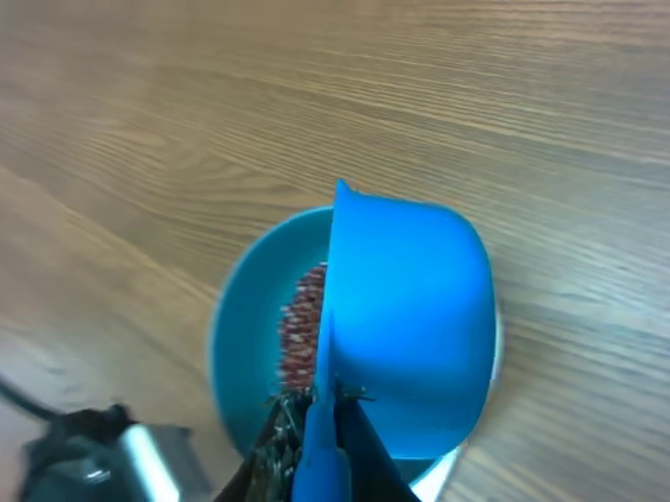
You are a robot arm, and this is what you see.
The spot at pixel (607, 347) appears at a camera distance of 11.3 inches.
Of the spot at pixel (356, 260) and the spot at pixel (116, 222), the one farther from the camera is the spot at pixel (116, 222).
In camera coordinates, the spot at pixel (490, 230) has a depth of 13.1 inches.
The camera depth at the spot at pixel (598, 438) is 11.0 inches.
Measured in 3D, the distance from the spot at pixel (232, 467) to the spot at pixel (518, 122) is 14.3 inches.
Measured from the camera, the spot at pixel (232, 467) is 15.1 inches away.
